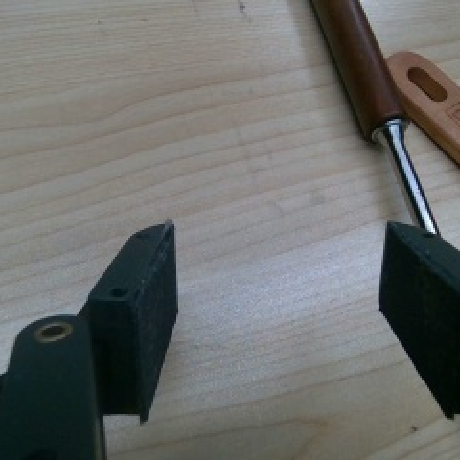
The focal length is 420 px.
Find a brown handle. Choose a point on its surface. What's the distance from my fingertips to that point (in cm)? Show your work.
Where the fingertips would meet: at (271, 257), depth ~ 11.4 cm
Brown handle: at (368, 85), depth ~ 16.0 cm
Forward = object depth - fingertip depth = 16.0 - 11.4 = 4.6 cm
Right of the fingertips ~ 4.2 cm
Down from the fingertips ~ -6.3 cm
Total distance = sqrt(forward**2 + right**2 + down**2) = sqrt(4.6**2 + 4.2**2 + (-6.3)**2) = 8.9 cm
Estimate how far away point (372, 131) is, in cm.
15.8
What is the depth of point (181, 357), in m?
0.13
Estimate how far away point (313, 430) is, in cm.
12.3
